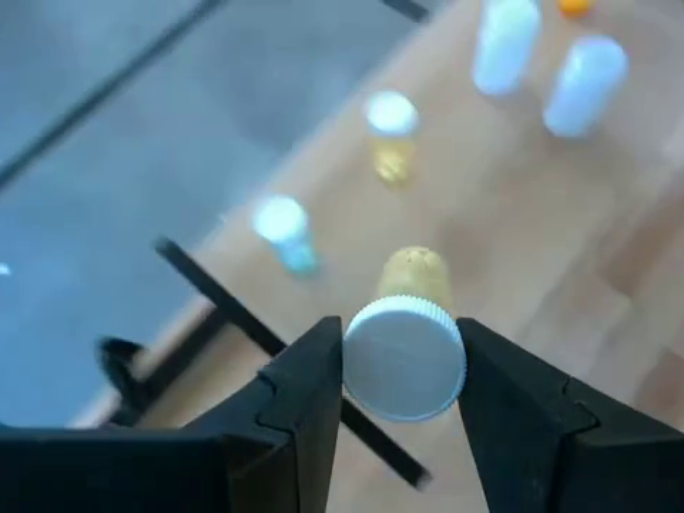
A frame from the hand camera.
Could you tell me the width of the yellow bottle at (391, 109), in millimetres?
About 24 millimetres, judging by the image.

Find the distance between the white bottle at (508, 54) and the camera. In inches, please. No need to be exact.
About 12 inches from the camera.

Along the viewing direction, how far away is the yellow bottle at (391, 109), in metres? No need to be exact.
Its depth is about 0.27 metres.

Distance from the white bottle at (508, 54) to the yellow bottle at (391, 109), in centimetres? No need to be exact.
I'd say 10 centimetres.

